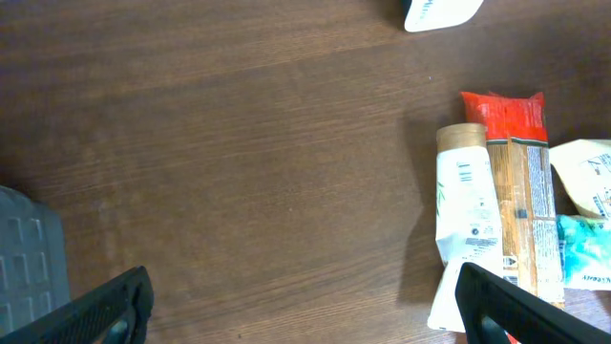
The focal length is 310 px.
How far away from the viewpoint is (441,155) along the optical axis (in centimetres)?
33.6

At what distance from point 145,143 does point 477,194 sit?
36.4 centimetres

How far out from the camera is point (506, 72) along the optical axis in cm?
38.0

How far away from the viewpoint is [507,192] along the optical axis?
0.320 meters

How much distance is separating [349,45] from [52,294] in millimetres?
412

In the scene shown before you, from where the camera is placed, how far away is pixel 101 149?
0.350 metres

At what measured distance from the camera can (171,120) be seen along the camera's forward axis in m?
0.358

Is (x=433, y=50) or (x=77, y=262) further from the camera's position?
(x=433, y=50)

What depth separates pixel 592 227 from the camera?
31.7 cm

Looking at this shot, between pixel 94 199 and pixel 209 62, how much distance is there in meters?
0.203

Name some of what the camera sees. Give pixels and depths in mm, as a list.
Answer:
- tube (466, 215): 314 mm

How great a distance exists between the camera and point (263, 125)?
0.360 metres

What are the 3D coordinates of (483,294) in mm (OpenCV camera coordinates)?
(44, 30, 77)

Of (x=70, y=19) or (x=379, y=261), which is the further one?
(x=70, y=19)

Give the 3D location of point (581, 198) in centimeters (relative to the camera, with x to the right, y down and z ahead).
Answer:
(30.9, 2.9, 34.4)

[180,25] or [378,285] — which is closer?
[378,285]

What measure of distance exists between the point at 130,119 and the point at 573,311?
1.770 feet

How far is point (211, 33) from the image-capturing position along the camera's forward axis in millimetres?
377
